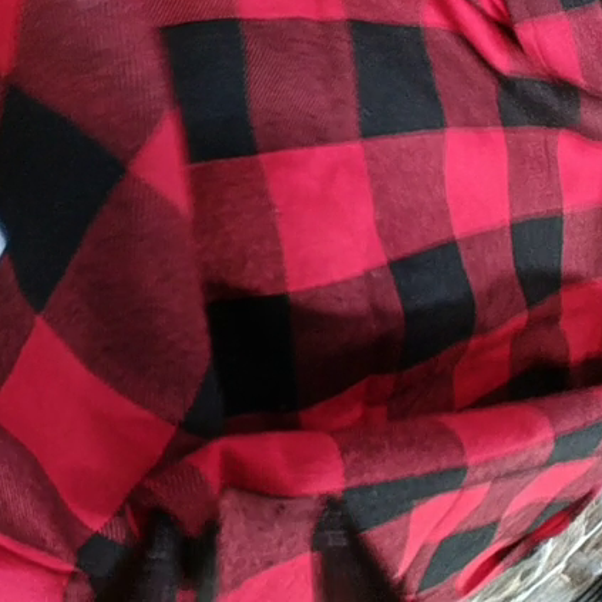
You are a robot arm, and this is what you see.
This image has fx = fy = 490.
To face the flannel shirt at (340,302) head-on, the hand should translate 29 millimeters to the right and 14 millimeters up.
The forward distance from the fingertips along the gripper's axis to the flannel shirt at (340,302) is 71 millimeters.
